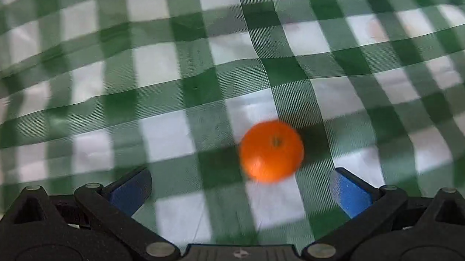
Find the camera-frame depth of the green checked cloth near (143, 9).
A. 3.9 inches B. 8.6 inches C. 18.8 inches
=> B.
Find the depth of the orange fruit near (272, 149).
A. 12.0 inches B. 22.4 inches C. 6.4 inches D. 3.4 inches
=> C.
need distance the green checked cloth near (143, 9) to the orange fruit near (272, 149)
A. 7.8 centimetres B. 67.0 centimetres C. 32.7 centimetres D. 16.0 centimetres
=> D.
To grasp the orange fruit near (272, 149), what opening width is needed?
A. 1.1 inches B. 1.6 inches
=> B.
